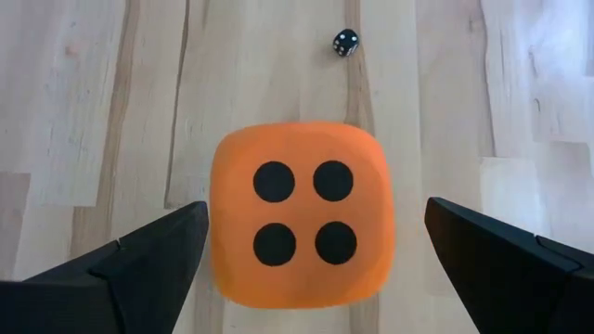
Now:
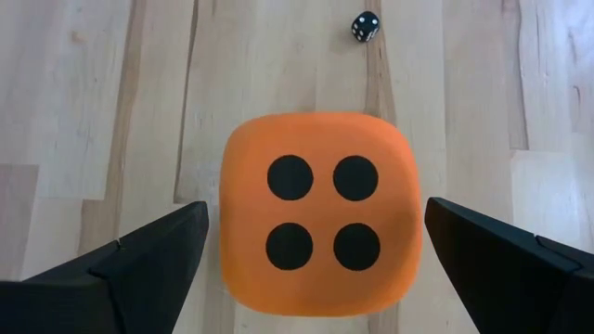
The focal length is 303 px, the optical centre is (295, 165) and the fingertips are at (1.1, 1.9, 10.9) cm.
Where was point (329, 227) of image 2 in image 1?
[310, 226]
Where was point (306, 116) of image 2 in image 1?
[289, 126]
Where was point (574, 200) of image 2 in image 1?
[537, 204]
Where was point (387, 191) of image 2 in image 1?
[362, 192]
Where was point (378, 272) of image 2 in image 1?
[356, 265]
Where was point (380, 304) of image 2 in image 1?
[360, 294]
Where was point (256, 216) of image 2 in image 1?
[244, 218]
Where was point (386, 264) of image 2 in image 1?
[363, 258]
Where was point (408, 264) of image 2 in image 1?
[383, 258]
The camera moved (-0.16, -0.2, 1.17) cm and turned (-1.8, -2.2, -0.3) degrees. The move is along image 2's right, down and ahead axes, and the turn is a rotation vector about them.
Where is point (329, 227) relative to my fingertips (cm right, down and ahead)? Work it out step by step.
Same point in image 1: (310, 226)
Lens distortion: small
With the camera's turn undone = (310, 226) rotated by (1.8, 2.2, 0.3) degrees = (321, 216)
Shift in y = 216 − 227 = -11 px
Pixels from centre = 216 − 165 = 51 px
Depth = (focal length × move down − pixels from centre × move ahead) ÷ shift = (303 × (-0.2) − 51 × 1.17) ÷ (-11) = (-60.6 − 59.67) ÷ (-11) = -120.27 ÷ (-11) = 10.9 cm
Right of the camera = (x − centre x) × depth ÷ focal length = (329 − 295) × 10.9 ÷ 303 = 1.2 cm
Down from the camera = (y − centre y) × depth ÷ focal length = (227 − 165) × 10.9 ÷ 303 = 2.2 cm
From the fingertips = (right, down, depth) − fingertips = (1.2, 2.2, 10.9) − (1.1, 1.9, 10.9) = (0.1, 0.3, 0.0) cm
Between the fingers? yes
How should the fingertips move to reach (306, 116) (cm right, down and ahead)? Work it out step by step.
Same point in image 1: (289, 126)
Lens distortion: small
With the camera's turn undone = (289, 126) rotated by (1.8, 2.2, 0.3) degrees = (301, 116)
Shift in x = 301 − 306 = -5 px, too small to triangulate
Estimated depth ≈ 11.9 cm
Right of the camera = (x − centre x) × depth ÷ focal length = (306 − 295) × 11.9 ÷ 303 = 0.4 cm
Down from the camera = (y − centre y) × depth ÷ focal length = (116 − 165) × 11.9 ÷ 303 = -1.9 cm
From the fingertips = (right, down, depth) − fingertips = (0.4, -1.9, 11.9) − (1.1, 1.9, 10.9) = (-0.7, -3.8, 1.0) cm
Between the fingers? no
